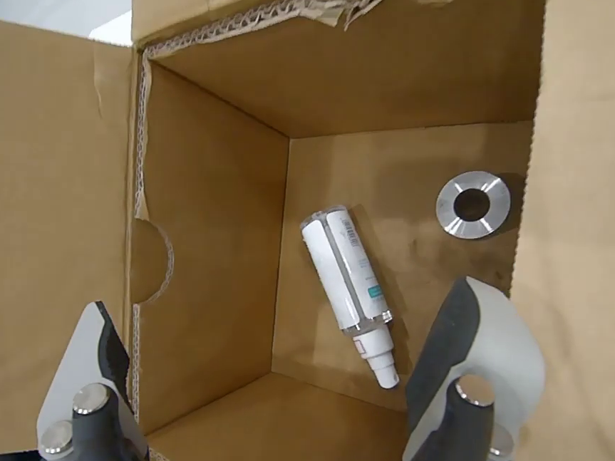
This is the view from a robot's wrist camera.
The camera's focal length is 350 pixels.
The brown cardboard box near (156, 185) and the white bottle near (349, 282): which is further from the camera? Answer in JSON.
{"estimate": "white bottle"}
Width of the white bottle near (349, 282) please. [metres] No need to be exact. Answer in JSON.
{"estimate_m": 0.04}
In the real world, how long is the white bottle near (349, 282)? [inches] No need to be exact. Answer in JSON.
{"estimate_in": 5}
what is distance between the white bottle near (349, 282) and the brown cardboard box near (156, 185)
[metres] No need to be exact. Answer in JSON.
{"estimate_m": 0.15}
